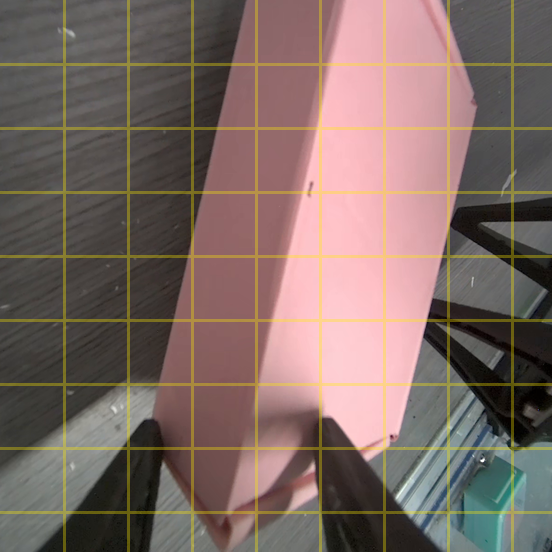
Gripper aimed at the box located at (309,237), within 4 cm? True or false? False
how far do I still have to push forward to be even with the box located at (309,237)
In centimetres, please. 1.5 cm
